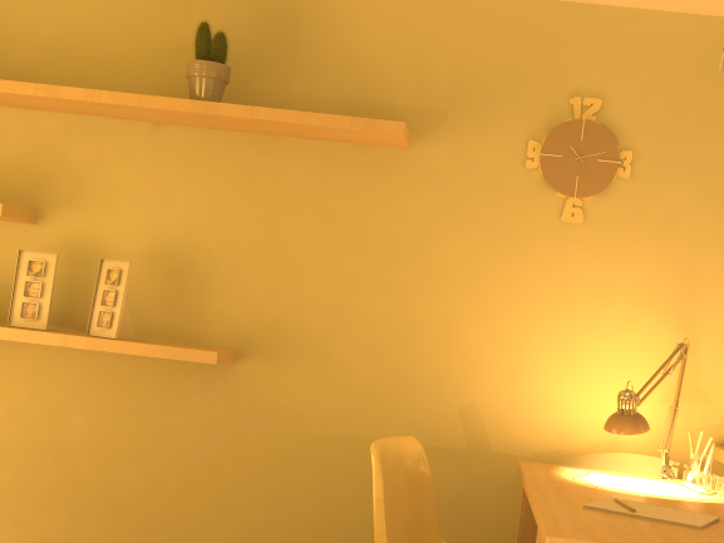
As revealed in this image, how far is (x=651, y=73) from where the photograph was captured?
3.83 metres

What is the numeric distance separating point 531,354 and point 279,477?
0.98m

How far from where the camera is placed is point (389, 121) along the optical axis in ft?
11.8

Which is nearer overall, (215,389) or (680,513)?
(680,513)

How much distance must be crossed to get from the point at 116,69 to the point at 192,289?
815 millimetres

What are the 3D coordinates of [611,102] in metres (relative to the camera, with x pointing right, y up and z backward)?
(0.86, 0.58, -3.83)

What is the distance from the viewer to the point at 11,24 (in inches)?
159

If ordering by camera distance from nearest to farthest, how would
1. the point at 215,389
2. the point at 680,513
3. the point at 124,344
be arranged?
the point at 680,513 → the point at 124,344 → the point at 215,389

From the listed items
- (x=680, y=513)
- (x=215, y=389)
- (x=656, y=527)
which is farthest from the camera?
(x=215, y=389)

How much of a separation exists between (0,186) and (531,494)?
2.23m

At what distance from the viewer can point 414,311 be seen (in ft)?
12.7

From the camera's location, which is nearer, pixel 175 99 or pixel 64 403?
pixel 175 99

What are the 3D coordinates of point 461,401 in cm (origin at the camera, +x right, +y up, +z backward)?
(34, -45, -383)

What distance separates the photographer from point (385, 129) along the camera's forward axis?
3600 mm

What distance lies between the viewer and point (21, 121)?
4028 millimetres

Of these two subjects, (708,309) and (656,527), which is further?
(708,309)

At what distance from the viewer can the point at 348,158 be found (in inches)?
154

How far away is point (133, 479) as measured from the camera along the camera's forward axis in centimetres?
392

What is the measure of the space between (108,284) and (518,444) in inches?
58.9

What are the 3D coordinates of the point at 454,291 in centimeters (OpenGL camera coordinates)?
(32, -7, -385)

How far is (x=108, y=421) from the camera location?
394 cm

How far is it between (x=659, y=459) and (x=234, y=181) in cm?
176

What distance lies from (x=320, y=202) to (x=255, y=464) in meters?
0.94
